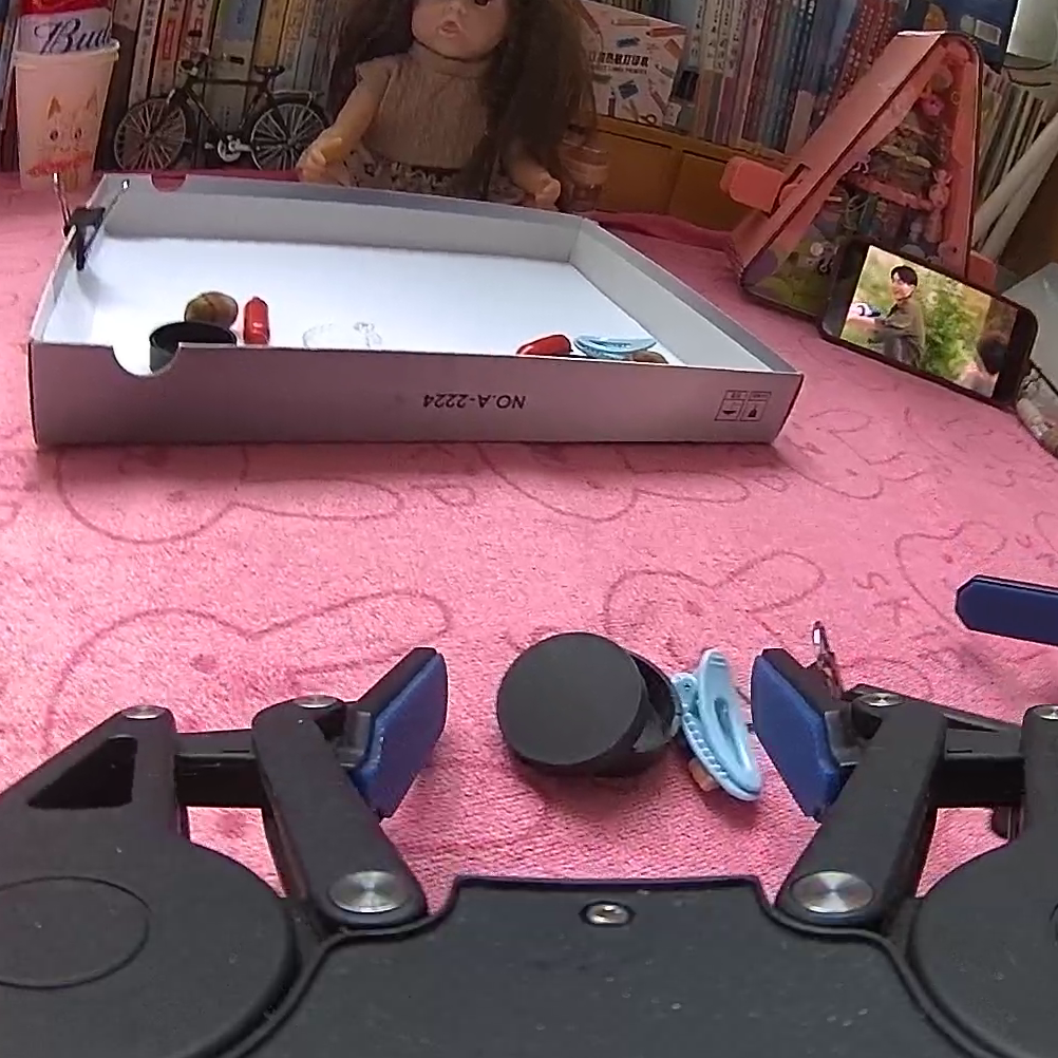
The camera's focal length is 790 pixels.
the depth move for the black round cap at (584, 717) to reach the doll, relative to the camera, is farther
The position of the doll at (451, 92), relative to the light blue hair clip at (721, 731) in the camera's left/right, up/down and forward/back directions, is 0.134 m left, 0.324 m up and 0.309 m forward.
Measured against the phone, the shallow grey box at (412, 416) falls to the left in the image.
